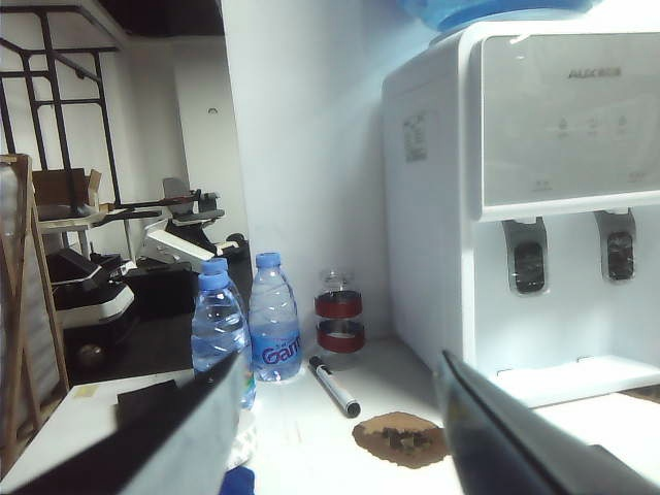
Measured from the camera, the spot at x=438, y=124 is 48.3 centimeters away.
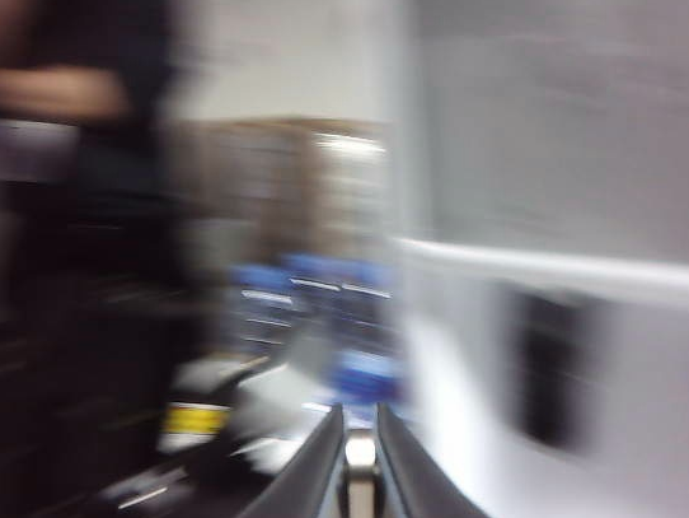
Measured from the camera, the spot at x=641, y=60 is 20.9 centimeters away.
